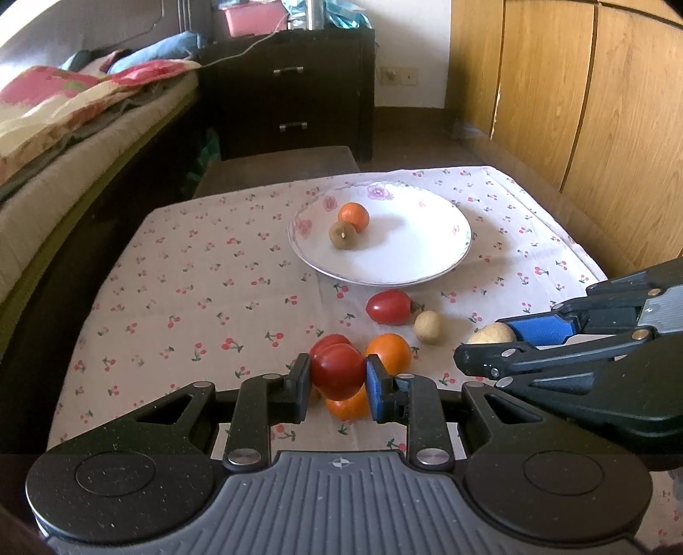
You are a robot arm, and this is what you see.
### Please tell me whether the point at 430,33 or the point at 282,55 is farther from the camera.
Looks like the point at 430,33.

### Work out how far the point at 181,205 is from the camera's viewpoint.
Maybe 440 mm.

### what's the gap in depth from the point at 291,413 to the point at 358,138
by 929 mm

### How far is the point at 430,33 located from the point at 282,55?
Somewhere around 765 mm.

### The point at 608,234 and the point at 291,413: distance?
Around 869 mm.

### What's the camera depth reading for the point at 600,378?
Its depth is about 69 mm.

